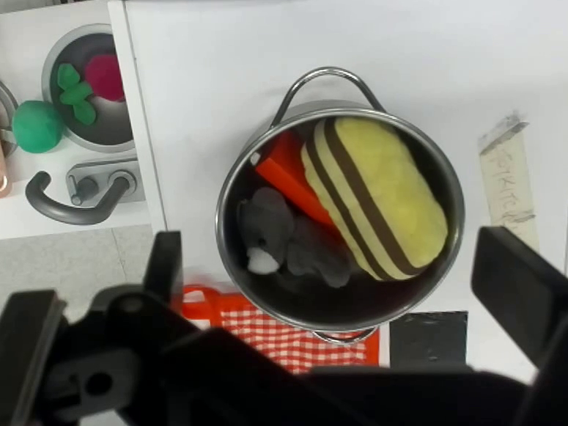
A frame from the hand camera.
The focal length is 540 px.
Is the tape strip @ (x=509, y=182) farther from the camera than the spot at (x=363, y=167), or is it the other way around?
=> The tape strip @ (x=509, y=182)
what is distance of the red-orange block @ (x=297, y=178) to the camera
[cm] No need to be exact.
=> ~29 centimeters
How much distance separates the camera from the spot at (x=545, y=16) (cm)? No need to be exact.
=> ~29 centimeters
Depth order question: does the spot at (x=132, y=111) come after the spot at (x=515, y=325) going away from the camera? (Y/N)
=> Y
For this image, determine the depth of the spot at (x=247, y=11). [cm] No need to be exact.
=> ~29 centimeters
